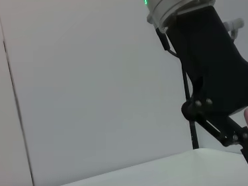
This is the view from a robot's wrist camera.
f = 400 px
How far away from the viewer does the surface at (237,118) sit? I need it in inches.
Maybe 33.1in.
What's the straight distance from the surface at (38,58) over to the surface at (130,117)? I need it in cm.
Around 24.5cm.
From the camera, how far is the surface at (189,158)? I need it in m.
Maybe 0.925m.
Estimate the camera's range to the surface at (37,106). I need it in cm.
87.2cm.
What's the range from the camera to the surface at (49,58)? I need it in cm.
I'd say 87.9cm.
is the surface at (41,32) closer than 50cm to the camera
No
